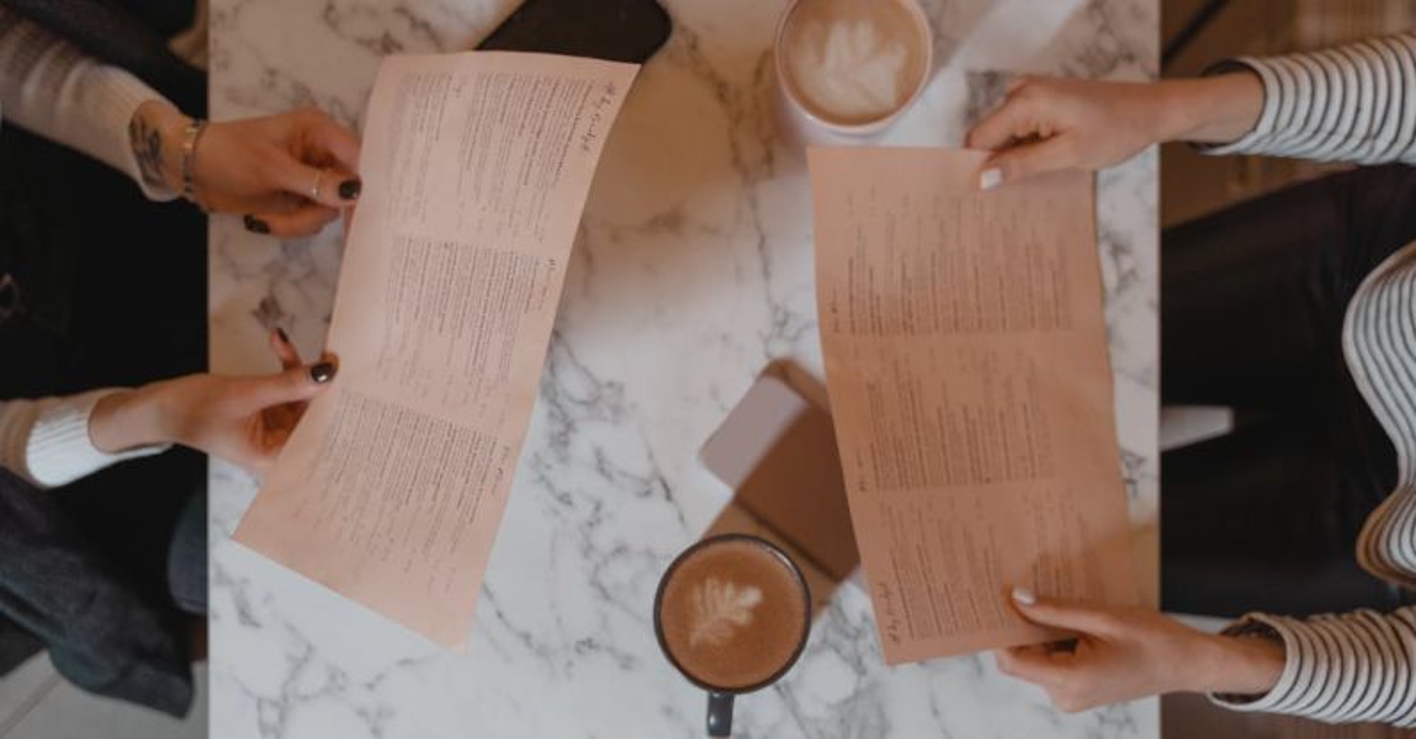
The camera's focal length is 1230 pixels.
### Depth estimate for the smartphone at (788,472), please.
68.8 cm.

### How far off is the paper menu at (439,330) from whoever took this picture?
64.3 cm.

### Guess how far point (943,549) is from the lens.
66.7 cm.

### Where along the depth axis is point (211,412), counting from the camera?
66.3 cm.

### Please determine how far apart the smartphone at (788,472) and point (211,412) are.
31.7 cm.

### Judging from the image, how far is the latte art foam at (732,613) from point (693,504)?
7.6 cm.

